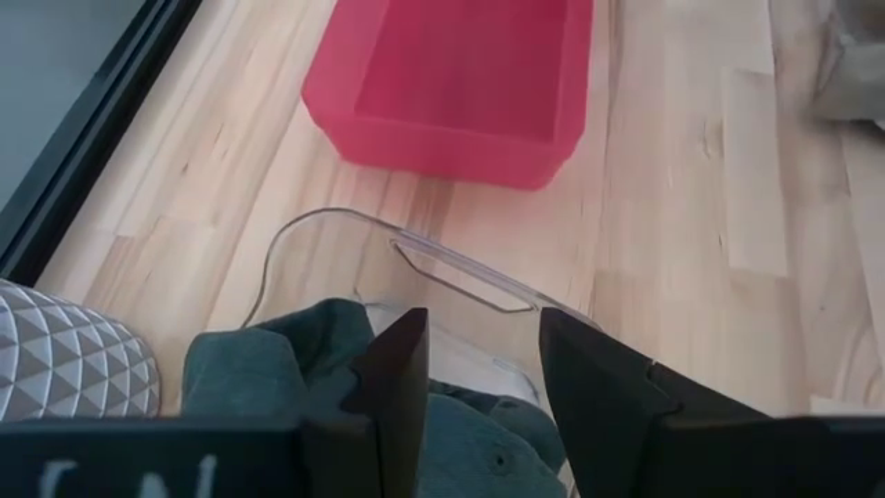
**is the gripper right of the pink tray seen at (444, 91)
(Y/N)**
Y.

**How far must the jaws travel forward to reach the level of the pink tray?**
299 millimetres.

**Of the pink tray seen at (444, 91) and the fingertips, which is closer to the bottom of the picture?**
The fingertips.

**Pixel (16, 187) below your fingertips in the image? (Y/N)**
N.

